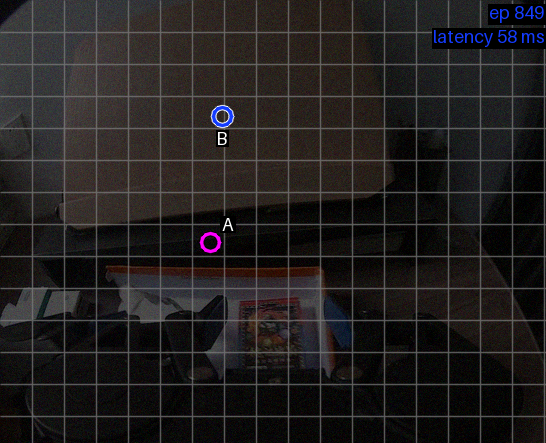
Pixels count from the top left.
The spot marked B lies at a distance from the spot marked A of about 12.3 centimeters.
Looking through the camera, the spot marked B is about 22.5 centimeters away.
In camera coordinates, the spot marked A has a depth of 21.9 centimeters.
